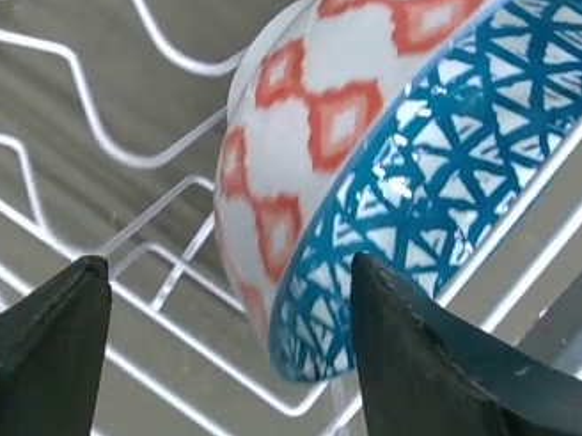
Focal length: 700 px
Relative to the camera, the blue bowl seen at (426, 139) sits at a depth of 21 cm.
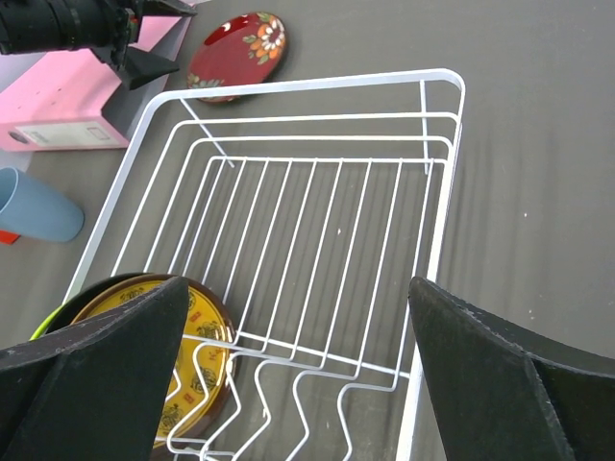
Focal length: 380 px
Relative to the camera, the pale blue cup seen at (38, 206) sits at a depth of 47 cm.
